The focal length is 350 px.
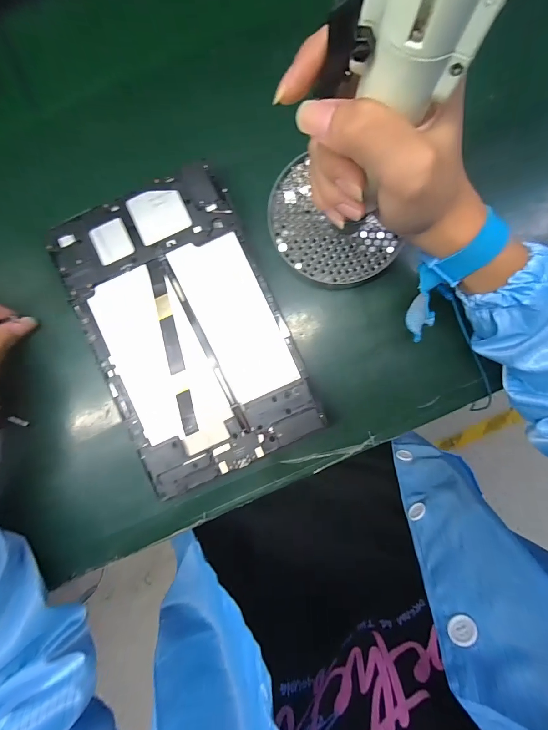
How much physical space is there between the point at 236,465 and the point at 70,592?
110.9 centimetres

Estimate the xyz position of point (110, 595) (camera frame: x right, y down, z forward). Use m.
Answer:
(-0.499, 0.702, 1.063)

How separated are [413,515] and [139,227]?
14.58 inches

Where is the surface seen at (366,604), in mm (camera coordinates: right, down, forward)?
(120, 310, 454)

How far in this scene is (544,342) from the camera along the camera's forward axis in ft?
0.755

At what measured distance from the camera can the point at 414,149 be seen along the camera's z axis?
0.144m

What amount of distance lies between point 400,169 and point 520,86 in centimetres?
49.4

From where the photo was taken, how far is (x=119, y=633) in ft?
3.391

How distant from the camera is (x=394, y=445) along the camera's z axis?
1.541 feet

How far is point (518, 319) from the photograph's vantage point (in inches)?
8.98

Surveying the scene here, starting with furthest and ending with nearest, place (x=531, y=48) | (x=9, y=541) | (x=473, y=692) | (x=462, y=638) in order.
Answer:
(x=531, y=48) > (x=9, y=541) > (x=462, y=638) > (x=473, y=692)

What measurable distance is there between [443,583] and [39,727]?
0.316 metres

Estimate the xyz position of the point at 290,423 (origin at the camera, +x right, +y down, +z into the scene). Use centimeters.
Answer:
(1.3, 4.6, 27.5)

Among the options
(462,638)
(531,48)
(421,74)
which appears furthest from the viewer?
(531,48)

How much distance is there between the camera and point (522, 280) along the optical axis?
208 mm

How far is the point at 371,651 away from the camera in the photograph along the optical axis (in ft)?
0.849

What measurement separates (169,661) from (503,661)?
0.845ft

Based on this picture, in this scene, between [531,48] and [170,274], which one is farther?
[531,48]

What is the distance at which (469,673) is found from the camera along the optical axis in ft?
0.732

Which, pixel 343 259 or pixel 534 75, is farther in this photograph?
pixel 534 75

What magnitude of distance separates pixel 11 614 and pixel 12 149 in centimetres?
43.3

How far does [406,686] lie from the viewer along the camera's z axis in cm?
22.8

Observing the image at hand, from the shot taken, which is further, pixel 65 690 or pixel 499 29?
pixel 499 29
